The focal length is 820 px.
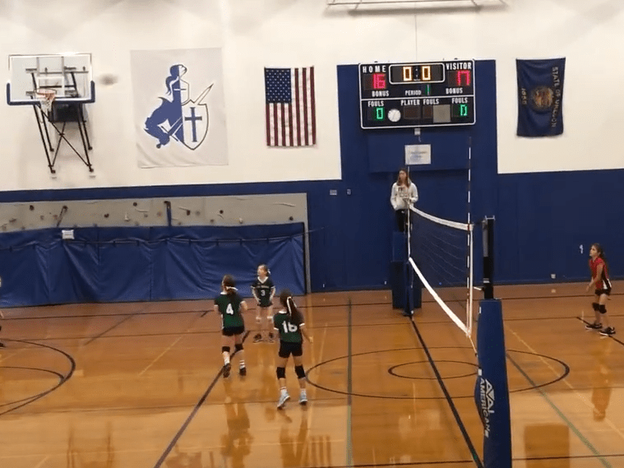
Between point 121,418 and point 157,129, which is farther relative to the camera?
point 157,129

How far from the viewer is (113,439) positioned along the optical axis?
10.5m

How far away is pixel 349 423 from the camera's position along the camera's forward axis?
34.6 ft

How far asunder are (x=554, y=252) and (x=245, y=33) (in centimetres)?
1110

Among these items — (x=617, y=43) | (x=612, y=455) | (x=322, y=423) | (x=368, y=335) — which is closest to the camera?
(x=612, y=455)

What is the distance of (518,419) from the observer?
10.2 meters

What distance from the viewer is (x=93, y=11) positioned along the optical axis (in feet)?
79.3

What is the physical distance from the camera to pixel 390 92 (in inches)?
913

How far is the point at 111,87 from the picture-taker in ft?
79.6

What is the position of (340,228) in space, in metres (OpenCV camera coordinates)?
(0.86, -0.17, 24.15)

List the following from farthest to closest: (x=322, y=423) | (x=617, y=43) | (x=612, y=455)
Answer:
(x=617, y=43), (x=322, y=423), (x=612, y=455)

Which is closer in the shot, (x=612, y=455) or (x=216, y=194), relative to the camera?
(x=612, y=455)

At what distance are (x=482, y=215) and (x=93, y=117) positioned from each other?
1163cm

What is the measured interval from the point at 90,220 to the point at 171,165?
2805 millimetres

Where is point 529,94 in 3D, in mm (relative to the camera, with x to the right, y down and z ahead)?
(6280, -4031, 23269)

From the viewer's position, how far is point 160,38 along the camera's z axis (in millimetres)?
24161

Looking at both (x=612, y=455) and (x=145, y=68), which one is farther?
(x=145, y=68)

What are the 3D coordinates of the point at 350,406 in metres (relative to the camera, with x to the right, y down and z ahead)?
(0.54, 2.39, 11.31)

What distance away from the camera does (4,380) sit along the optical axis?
14.4 meters

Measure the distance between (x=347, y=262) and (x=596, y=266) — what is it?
9.65 meters

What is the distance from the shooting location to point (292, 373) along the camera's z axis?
1354cm

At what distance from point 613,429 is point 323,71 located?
16.2 meters

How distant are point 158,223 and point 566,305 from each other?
11.7 m
